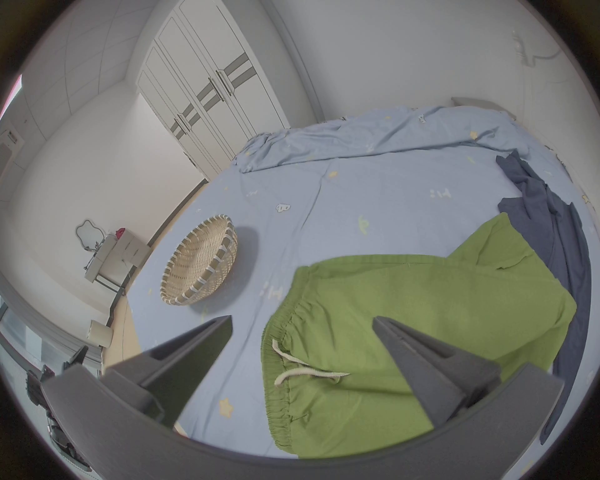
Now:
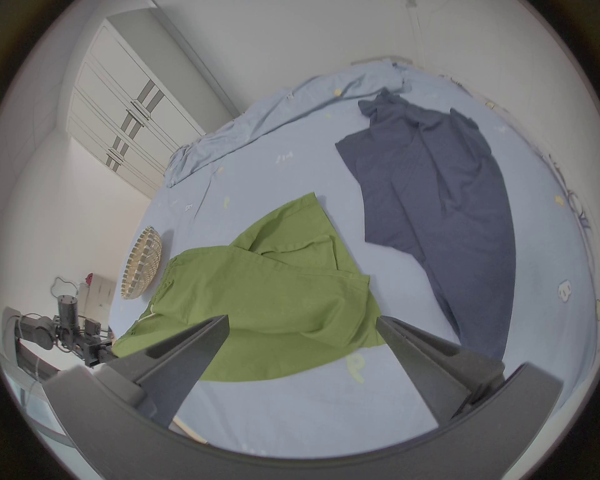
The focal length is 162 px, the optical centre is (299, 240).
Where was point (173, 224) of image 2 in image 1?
[255, 221]
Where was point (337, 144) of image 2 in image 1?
[499, 205]
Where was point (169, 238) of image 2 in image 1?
[250, 239]
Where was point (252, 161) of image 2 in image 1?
[388, 181]
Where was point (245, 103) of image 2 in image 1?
[333, 107]
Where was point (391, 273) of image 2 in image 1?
out of view
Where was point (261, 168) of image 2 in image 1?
[408, 197]
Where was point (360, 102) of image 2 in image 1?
[499, 158]
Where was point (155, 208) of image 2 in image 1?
[220, 190]
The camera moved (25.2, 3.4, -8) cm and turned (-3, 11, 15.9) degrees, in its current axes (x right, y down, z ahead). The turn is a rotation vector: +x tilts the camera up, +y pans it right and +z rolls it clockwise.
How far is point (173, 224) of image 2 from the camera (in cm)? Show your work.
Same point in image 1: (255, 221)
Lens distortion: too large to triangulate
Depth ~ 52.4 cm
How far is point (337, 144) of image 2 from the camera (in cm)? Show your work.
Same point in image 1: (499, 205)
Lens distortion: too large to triangulate
Depth ~ 34.3 cm
